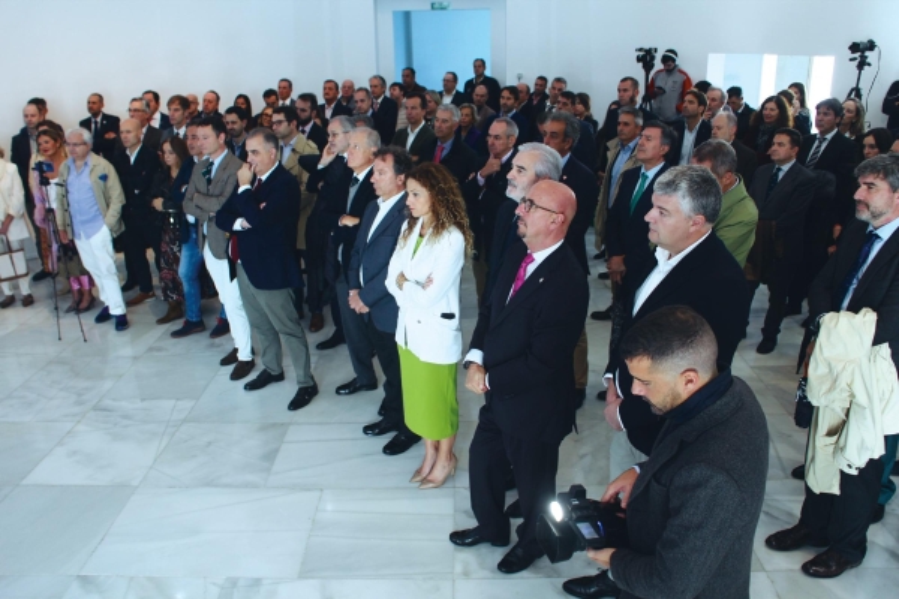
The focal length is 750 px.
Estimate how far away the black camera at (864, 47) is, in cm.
857.0
